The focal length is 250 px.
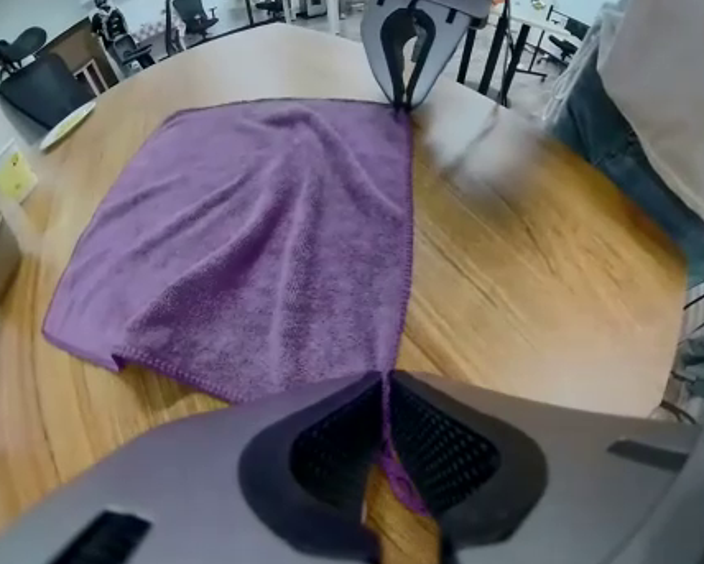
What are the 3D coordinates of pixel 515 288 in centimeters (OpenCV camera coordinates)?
(9.5, 0.6, 12.7)

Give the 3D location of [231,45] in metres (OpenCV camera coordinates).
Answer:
(-0.288, -0.506, 0.382)

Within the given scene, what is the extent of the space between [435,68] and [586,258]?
0.204 m

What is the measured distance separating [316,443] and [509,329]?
0.109 metres

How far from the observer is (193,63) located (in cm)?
34.8

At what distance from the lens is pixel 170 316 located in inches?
5.09

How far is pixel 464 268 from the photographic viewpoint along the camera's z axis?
13.4 cm

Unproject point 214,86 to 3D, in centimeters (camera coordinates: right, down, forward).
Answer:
(-20.5, -26.8, 27.0)

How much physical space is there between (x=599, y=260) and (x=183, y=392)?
276 millimetres

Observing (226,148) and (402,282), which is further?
(226,148)

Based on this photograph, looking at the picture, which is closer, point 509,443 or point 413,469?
point 509,443

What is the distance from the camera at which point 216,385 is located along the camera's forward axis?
0.375 feet

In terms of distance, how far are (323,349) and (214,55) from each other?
0.604 m

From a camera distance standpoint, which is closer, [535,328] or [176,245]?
[535,328]

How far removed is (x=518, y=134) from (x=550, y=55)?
149.55 inches

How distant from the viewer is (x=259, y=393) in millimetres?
112

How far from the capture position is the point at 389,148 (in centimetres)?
18.0

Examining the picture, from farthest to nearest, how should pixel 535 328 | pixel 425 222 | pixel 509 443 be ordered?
pixel 425 222 > pixel 535 328 > pixel 509 443

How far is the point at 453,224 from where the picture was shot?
0.148 metres

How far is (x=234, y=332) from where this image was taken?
0.125 metres

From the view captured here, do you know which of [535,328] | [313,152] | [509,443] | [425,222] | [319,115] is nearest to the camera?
[509,443]

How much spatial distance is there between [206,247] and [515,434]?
6.93 inches

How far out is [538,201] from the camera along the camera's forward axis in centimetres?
15.4
